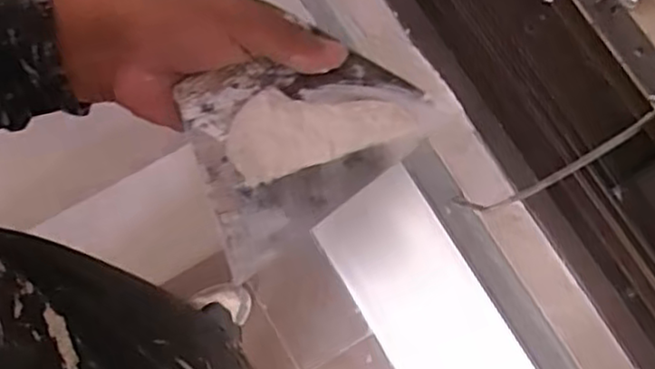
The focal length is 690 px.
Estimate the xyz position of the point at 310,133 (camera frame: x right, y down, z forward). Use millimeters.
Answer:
(-9, -25, 344)

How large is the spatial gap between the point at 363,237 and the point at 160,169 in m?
0.630

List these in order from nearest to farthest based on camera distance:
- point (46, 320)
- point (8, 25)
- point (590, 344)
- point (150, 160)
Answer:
1. point (46, 320)
2. point (8, 25)
3. point (590, 344)
4. point (150, 160)

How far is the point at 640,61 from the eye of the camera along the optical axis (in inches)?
26.12

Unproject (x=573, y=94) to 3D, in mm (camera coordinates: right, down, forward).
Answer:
(178, -65, 506)

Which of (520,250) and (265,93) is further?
(520,250)

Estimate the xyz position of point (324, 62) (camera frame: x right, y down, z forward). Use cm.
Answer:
(-0.1, -6.4, 36.2)

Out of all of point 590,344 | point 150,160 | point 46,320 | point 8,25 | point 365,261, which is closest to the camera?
point 46,320

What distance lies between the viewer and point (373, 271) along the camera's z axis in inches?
55.12

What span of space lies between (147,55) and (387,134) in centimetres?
12.9

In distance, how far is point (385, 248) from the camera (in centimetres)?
138.6

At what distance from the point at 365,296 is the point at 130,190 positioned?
2.273 feet

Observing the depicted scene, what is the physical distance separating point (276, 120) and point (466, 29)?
217 millimetres

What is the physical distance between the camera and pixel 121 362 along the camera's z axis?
0.293 m

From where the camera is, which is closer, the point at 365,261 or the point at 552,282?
the point at 552,282

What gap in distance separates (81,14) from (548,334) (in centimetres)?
37.6

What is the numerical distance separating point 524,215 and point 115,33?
12.49 inches

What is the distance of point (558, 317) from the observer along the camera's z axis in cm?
50.3

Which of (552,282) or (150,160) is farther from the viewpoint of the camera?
(150,160)

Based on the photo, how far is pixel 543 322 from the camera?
1.665ft

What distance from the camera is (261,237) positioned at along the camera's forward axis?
344 mm

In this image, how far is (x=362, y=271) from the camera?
4.602 feet

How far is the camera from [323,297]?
1.464 m
